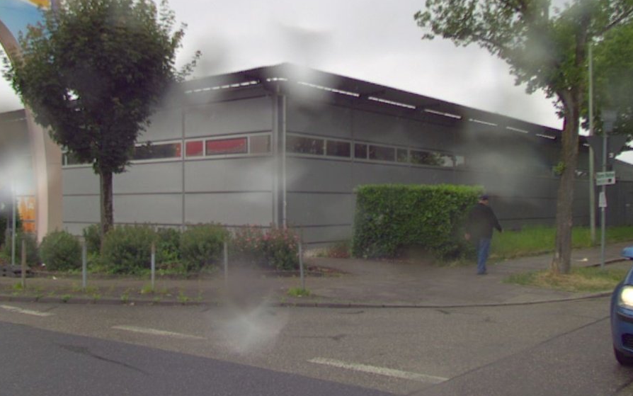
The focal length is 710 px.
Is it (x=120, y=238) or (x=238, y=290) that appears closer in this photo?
(x=238, y=290)

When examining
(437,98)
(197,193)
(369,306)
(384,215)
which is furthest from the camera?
(437,98)

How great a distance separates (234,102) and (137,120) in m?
5.61

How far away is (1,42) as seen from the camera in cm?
1845

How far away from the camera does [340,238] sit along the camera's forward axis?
65.7 ft

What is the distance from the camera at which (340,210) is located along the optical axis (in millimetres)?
22657

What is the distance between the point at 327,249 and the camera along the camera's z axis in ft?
64.4

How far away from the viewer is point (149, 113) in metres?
15.9

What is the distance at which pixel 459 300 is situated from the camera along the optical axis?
11524mm

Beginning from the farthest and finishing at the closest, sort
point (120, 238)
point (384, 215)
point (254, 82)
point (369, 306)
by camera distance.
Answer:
point (254, 82)
point (384, 215)
point (120, 238)
point (369, 306)

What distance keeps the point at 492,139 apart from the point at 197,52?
19.0 meters

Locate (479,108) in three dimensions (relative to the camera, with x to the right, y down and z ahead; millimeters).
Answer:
(6121, -3304, 27649)

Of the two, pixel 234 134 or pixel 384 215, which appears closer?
pixel 384 215

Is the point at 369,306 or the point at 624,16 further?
the point at 624,16

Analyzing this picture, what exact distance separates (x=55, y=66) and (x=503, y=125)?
21.5m

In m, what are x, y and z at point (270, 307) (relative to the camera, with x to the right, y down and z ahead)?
(-0.69, 1.55, 10.31)

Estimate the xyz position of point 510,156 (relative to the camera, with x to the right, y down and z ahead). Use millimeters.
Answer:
(8835, -1889, 33798)

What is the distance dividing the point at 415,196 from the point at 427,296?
5.52 meters

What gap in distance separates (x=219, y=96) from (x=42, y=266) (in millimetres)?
8264

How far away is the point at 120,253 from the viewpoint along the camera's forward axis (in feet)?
45.2

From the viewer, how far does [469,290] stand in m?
12.5

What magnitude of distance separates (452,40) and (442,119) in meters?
12.5

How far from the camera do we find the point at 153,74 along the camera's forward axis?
51.4 ft
